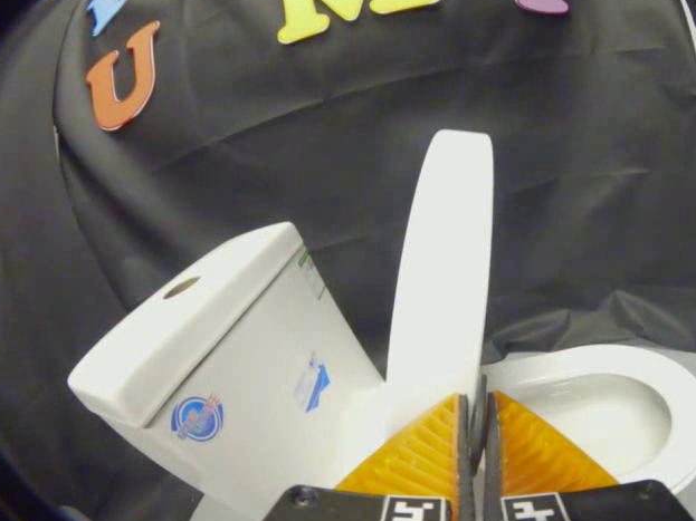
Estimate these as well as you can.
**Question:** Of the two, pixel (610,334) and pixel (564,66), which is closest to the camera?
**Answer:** Pixel (564,66).

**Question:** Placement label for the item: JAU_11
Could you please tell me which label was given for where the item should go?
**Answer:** The item should go to the place labelled JAU_11.

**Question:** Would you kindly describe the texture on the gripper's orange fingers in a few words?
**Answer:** Raised parallel ridges

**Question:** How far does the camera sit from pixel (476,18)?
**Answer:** 639mm.

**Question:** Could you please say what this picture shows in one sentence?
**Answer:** A gripper with orange fingers is in front of a white toilet with its lid raised, against a black cloth backdrop with colourful letters on it.

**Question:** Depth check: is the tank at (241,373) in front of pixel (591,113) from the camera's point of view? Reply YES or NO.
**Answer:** YES.

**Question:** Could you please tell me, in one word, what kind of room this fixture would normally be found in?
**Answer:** Bathroom

